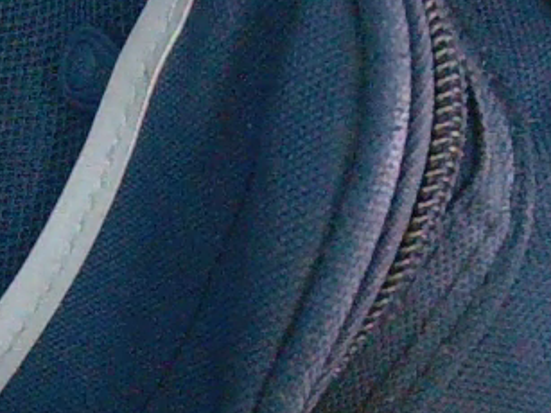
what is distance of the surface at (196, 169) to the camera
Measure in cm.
Depth: 11.0 centimetres.
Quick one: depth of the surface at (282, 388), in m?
0.080 metres or so.
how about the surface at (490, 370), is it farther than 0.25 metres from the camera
No
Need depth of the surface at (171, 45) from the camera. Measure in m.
Looks like 0.116 metres.
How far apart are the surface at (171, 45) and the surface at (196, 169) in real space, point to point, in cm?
2.2 centimetres or so.
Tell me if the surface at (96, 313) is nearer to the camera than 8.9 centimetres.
No
